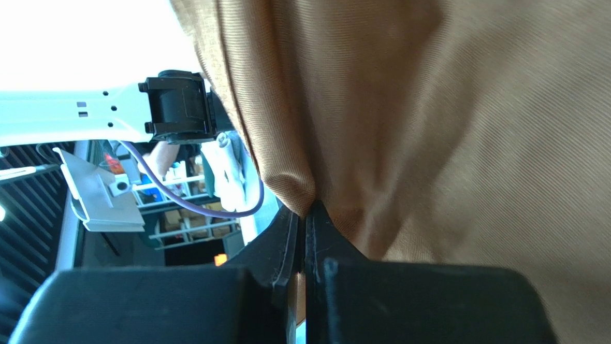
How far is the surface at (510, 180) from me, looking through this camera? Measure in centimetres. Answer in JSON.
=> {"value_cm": 9.2}
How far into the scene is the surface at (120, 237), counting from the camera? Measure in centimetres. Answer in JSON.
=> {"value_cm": 461.0}
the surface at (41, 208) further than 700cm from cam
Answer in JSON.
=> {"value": false}
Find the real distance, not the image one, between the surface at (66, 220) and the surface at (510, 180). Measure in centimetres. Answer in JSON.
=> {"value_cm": 488.7}
